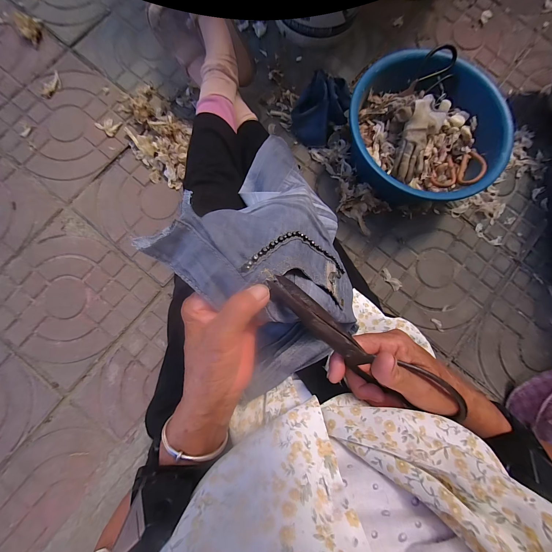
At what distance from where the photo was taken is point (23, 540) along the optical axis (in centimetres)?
52.3

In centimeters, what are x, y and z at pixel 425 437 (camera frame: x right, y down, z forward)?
(10.9, 11.8, 18.4)

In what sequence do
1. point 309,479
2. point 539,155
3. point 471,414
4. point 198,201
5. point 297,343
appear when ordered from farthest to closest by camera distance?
point 539,155 > point 198,201 > point 297,343 > point 471,414 > point 309,479

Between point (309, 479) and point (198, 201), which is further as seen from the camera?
point (198, 201)

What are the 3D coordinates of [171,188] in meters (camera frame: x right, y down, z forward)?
(-0.259, -0.216, 0.623)

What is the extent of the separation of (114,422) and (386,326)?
616 mm

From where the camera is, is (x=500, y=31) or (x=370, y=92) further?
(x=500, y=31)

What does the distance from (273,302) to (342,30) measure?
0.799 meters

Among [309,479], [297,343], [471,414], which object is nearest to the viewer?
[309,479]

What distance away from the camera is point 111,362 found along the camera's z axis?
0.569 m

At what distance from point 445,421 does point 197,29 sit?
2.352ft

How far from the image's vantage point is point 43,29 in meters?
0.650

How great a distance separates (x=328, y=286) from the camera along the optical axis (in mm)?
258

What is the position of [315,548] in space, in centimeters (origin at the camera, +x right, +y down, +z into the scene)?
(2.0, 13.6, 12.5)

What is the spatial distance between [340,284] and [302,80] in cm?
65.2

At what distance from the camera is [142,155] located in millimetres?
620

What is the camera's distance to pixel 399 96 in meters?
0.549

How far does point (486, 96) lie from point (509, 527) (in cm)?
72.6

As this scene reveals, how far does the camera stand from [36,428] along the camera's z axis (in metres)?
0.549

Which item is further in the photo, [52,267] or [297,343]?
[52,267]

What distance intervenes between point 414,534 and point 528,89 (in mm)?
1019

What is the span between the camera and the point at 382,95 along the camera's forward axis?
0.585 m

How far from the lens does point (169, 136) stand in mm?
591
